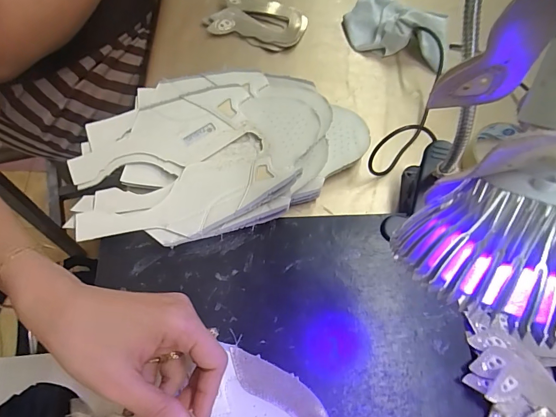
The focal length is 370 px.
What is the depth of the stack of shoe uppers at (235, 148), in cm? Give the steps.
Endpoints: (71, 209), (369, 134)
Real size ≈ 30.6 cm
Size in the image = √((369 - 71)² + (209 - 134)²) = 307 px
Distance from the camera = focal length · real size / size in the image = 370 · 30.6 / 307 = 36.9 cm
